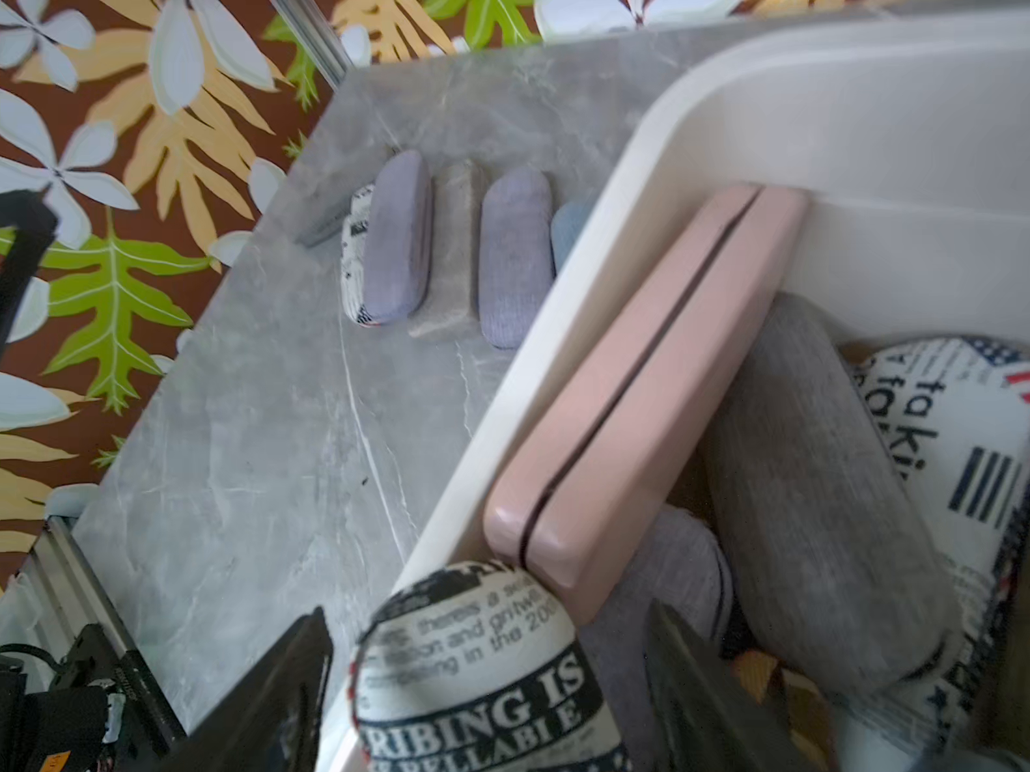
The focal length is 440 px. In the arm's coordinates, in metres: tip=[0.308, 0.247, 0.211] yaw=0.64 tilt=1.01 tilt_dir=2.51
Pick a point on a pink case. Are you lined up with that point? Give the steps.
Pink case: at (581, 489)
Where the gripper would land, going straight down: (478, 639)
Gap right in the picture ≈ 0.022 m
Gap up in the picture ≈ 0.032 m
Picture right, in the arm's axes = (cos(yaw), sin(yaw)) = (cos(0.64), sin(0.64)) = (0.802, 0.597)
Picture up, in the arm's axes = (-sin(yaw), cos(yaw)) = (-0.597, 0.802)
Move = gap right · picture right + gap up · picture up = 0.022 · (0.802, 0.597) + 0.032 · (-0.597, 0.802) = (-0.001, 0.039) m
Target = tip + move = (0.308, 0.247) + (-0.001, 0.039) = (0.307, 0.286) m
Length of the move = √((-0.001)² + 0.039²) = 0.039 m
Lined up (within 0.02 m)? 0.039 ≥ 0.02, so no
